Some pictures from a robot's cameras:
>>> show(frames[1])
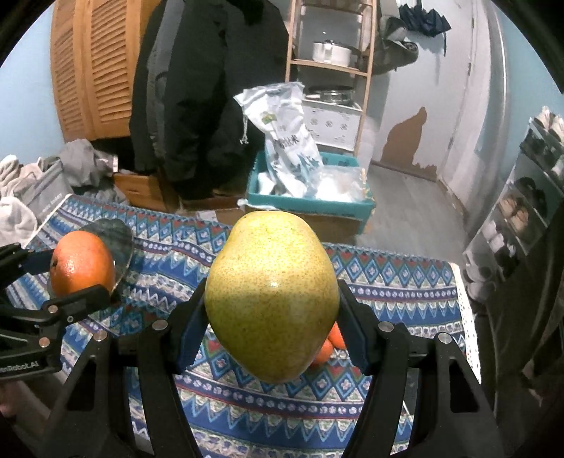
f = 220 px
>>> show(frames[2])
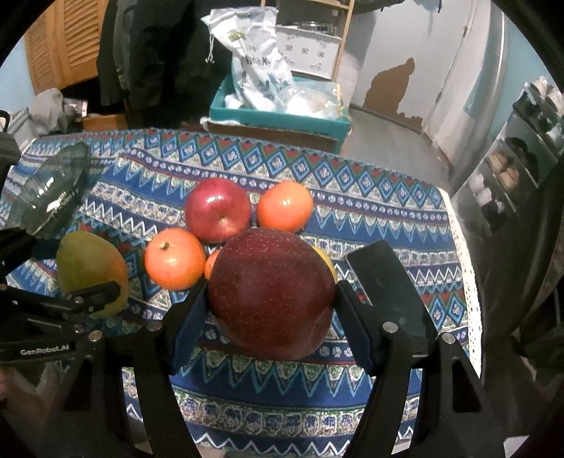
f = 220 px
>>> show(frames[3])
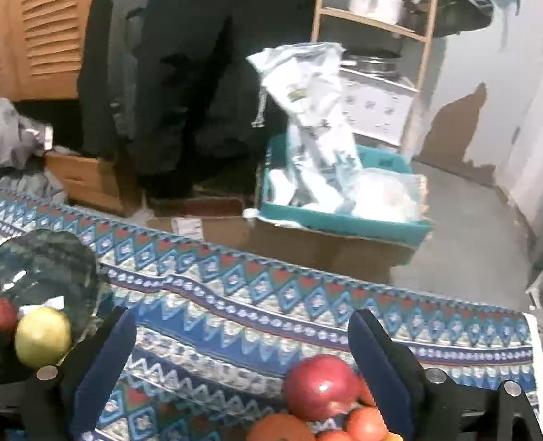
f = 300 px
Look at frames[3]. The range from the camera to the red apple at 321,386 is 25 cm.
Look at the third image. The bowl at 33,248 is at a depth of 35 cm.
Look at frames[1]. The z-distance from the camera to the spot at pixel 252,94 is 49 cm.
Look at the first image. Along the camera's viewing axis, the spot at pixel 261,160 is 68 cm out.
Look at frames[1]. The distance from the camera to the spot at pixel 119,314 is 28 cm.
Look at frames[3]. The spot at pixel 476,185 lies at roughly 153 cm from the camera.
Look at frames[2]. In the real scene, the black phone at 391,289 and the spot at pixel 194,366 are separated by 24 cm, point to point.
